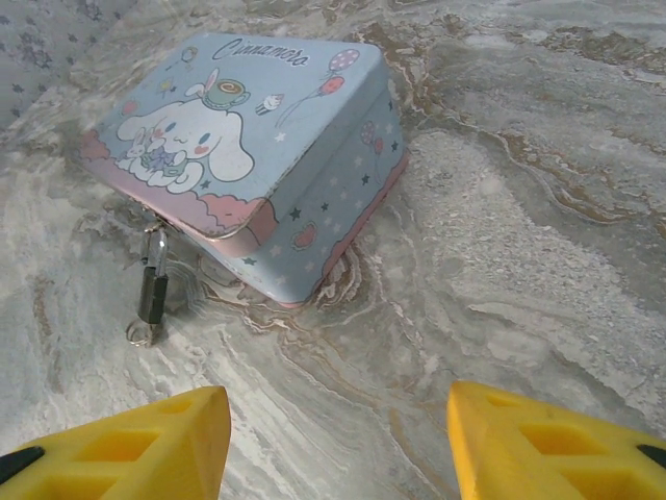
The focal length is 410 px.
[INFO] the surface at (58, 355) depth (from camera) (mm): 272
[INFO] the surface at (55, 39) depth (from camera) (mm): 604
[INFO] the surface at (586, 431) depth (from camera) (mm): 68
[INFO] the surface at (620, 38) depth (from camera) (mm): 252
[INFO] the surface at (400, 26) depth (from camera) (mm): 345
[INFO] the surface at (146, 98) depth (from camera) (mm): 266
